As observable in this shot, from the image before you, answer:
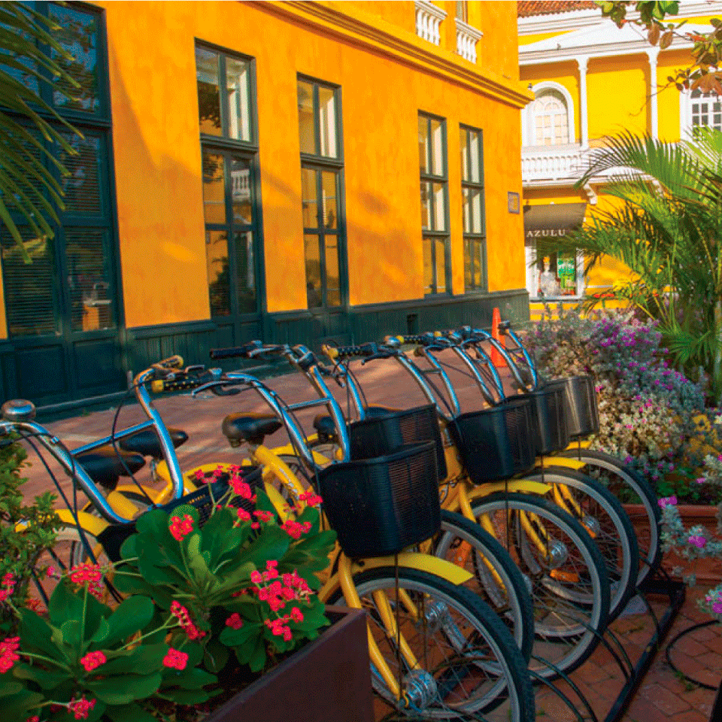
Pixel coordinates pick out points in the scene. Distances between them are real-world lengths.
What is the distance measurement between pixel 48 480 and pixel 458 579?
4.59 metres

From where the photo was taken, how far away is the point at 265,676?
1744 millimetres

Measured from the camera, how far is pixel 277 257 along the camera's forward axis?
1148 centimetres

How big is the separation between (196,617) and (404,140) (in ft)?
43.6

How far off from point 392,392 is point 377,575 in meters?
7.51

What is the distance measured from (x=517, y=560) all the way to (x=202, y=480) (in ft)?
5.43

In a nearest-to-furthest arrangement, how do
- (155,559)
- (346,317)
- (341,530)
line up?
(155,559), (341,530), (346,317)

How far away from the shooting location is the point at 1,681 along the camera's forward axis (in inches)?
59.2

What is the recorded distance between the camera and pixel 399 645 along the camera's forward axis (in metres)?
2.56

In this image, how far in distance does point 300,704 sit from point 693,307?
445 cm

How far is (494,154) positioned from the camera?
17.5 m

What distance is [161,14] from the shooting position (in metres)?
9.74

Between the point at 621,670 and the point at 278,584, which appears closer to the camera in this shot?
the point at 278,584

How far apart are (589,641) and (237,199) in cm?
873

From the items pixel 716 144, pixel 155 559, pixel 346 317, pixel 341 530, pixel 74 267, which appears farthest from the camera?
pixel 346 317

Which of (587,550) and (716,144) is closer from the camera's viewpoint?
(587,550)

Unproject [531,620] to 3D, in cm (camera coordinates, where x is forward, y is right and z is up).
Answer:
(277, 54, -82)

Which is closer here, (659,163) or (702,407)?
(702,407)

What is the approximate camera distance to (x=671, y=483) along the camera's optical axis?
14.2 ft

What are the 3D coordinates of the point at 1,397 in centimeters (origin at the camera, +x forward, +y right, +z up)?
(823, -336, -34)

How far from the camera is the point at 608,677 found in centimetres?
323

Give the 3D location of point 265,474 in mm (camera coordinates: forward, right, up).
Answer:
(3043, -330, -395)

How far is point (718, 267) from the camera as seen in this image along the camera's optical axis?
17.5 ft
